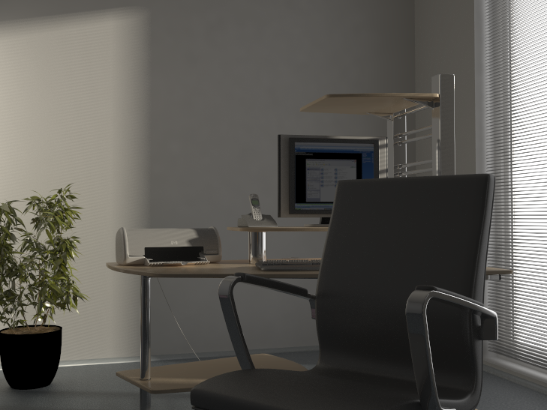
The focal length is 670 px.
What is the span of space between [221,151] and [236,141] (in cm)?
13

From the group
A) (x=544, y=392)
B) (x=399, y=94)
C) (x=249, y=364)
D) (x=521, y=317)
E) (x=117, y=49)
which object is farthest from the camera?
(x=117, y=49)

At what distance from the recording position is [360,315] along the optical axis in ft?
6.02

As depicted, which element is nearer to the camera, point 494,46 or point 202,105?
point 494,46

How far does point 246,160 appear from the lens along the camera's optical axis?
15.1 feet

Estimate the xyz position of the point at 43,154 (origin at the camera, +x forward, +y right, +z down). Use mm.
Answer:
(4243, -1453, -319)

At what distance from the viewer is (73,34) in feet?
14.1

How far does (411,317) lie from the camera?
4.43ft

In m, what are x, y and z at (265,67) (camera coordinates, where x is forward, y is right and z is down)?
(4.64, -0.05, -0.96)

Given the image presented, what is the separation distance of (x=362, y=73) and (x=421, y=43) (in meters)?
0.49

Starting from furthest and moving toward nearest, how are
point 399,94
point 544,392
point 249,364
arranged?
point 544,392 > point 399,94 > point 249,364

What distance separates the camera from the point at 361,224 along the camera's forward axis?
1921 mm

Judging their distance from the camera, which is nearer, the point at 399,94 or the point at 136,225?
the point at 399,94

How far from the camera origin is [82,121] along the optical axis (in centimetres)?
431

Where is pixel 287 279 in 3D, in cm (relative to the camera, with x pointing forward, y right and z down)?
(465, 10, 52)

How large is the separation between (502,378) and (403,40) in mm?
2504

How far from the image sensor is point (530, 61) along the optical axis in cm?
377

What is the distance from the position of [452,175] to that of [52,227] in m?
2.52

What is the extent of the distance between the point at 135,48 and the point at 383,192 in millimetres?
2955

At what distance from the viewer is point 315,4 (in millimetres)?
4747

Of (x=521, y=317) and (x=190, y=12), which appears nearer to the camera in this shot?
(x=521, y=317)

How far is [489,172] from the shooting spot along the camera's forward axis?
418 cm

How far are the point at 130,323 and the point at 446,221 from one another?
3046 mm
